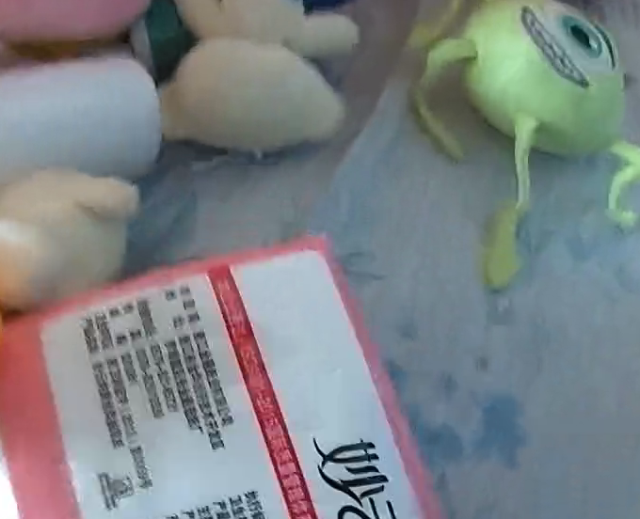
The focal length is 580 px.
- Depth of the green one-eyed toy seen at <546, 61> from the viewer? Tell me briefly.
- I'd estimate 177 mm.
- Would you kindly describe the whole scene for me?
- Several soft-looking items rest on a pale, bluish-grey fabric surface with darker blue marks. A pink and white package with printed text lies in the foreground, with cream-coloured plush shapes and a white rounded object to the left. A green one-eyed toy with thin limbs and a toothy grin is at the upper right.
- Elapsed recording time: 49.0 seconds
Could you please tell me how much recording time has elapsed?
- 49.0 seconds
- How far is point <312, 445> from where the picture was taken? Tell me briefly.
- The camera is 104 mm from point <312, 445>.
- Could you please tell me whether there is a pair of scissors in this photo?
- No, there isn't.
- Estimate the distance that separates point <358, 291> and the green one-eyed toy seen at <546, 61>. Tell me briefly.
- roughly 101 mm
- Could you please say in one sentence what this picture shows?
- It shows a pink and white printed package, some cream-coloured plush items and a green one-eyed toy on a bluish-grey fabric surface.
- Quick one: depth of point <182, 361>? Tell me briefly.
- Somewhere near 108 mm.
